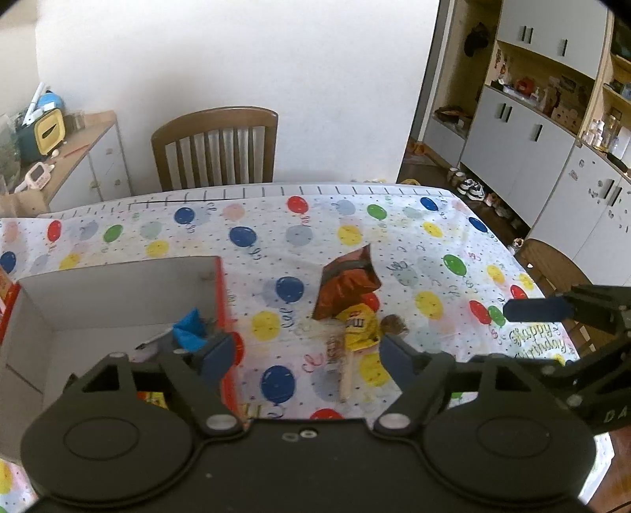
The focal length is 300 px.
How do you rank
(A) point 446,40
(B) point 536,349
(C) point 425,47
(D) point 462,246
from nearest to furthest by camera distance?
(B) point 536,349, (D) point 462,246, (C) point 425,47, (A) point 446,40

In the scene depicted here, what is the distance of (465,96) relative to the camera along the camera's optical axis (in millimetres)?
2284

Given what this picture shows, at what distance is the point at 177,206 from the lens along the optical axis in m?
0.492

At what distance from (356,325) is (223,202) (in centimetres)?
33.6

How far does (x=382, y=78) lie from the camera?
38.88 inches

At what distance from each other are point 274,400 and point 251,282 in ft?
0.538

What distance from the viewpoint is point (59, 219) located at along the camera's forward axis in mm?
441

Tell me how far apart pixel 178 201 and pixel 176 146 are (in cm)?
47.2

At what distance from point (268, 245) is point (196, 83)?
2.696 ft

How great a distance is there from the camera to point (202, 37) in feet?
2.383

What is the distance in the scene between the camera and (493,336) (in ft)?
1.197

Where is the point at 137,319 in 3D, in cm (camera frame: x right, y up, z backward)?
(-21.0, -6.2, -31.1)

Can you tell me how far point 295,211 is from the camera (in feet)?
1.689

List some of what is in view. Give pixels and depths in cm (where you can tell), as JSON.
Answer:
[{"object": "yellow packet", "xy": [359, 325], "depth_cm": 32.6}, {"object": "wooden stick", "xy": [348, 375], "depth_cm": 30.6}, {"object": "blue packet", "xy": [189, 329], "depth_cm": 24.4}, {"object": "red cardboard box", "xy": [223, 291]}, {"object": "balloon-print cloth", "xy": [426, 236], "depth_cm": 51.0}, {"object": "brown snack bag", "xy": [348, 281], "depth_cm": 33.6}]

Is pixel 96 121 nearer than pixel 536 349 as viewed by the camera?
No

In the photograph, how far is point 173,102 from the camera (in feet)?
2.861

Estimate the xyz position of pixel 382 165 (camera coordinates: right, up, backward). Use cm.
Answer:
(34.6, 49.1, -130.9)

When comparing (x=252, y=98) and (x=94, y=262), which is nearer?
(x=94, y=262)
